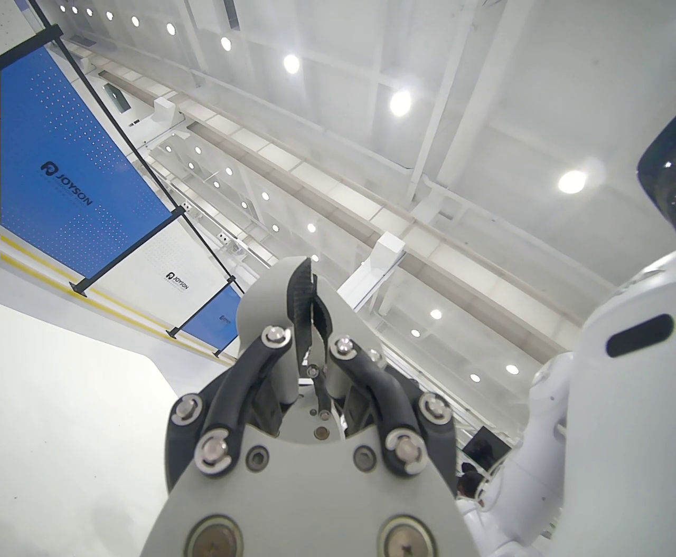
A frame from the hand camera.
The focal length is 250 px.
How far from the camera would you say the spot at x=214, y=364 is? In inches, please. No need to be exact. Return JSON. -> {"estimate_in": 155}
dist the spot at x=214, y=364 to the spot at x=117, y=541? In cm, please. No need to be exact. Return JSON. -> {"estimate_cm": 411}
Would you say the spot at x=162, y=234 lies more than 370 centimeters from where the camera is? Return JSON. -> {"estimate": false}
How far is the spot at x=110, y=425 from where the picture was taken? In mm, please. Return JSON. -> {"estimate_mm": 376}
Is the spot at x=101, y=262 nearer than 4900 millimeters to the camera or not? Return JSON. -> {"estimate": true}
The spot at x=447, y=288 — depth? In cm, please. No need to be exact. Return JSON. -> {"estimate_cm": 683}
